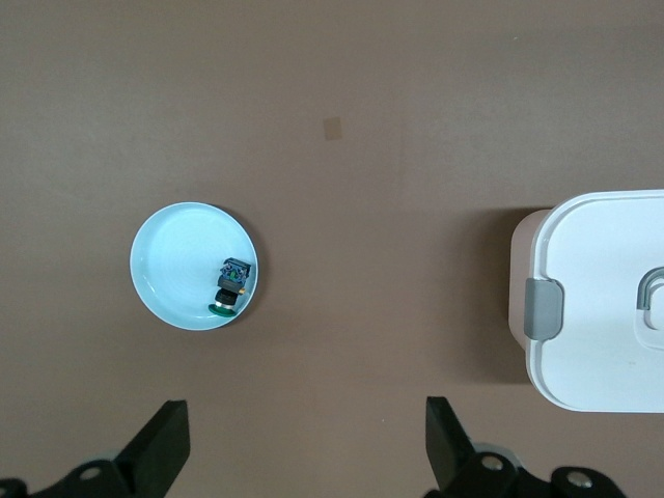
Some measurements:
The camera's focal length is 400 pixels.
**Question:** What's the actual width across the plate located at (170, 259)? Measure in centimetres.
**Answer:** Around 18.5 cm across.

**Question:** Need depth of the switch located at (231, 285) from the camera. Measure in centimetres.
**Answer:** The camera is 55.6 cm from the switch located at (231, 285).

